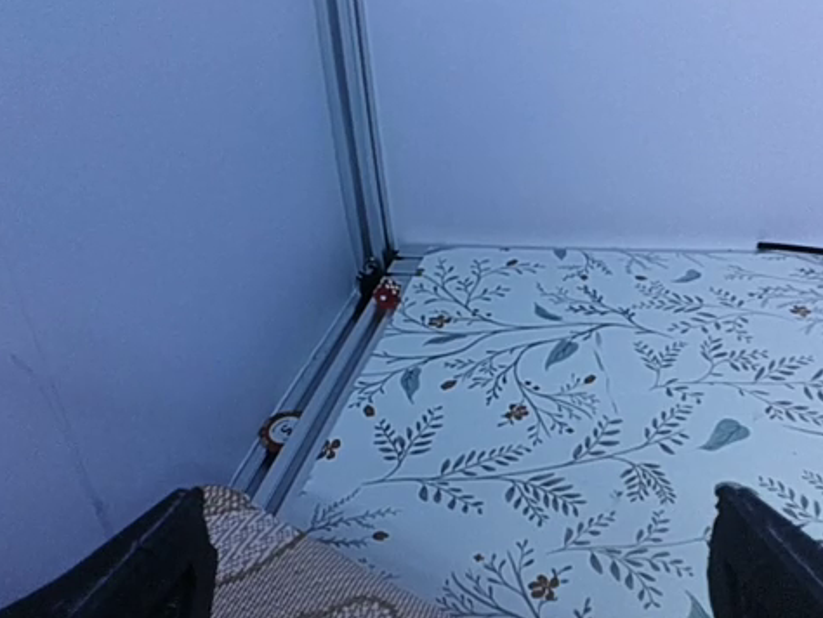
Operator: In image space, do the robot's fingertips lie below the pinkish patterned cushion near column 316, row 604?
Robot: no
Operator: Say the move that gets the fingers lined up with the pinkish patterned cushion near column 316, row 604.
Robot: 3.9 cm to the left / 6.5 cm down
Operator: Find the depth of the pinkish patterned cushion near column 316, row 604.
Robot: about 13.8 cm
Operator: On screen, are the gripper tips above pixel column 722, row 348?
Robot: no
